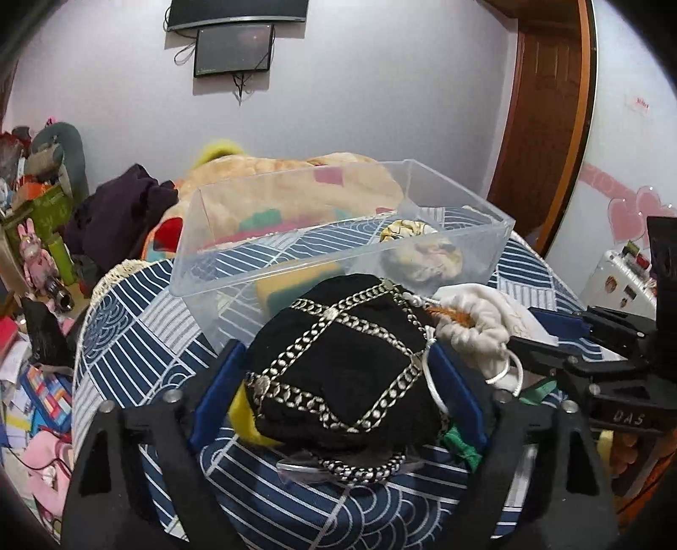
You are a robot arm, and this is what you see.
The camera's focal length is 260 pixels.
The surface at x=333, y=73 vs the surface at x=509, y=358, which is nearer the lens? The surface at x=509, y=358
Looking at this photo, is the black pouch at pixel x=342, y=360 farther from the camera than the surface at x=191, y=114? No
At which pixel can you see a patterned bedspread, and how far away, in cm? x=140, y=321, 18.5 cm
Give the pixel coordinates of the yellow-and-green sponge. x=295, y=291
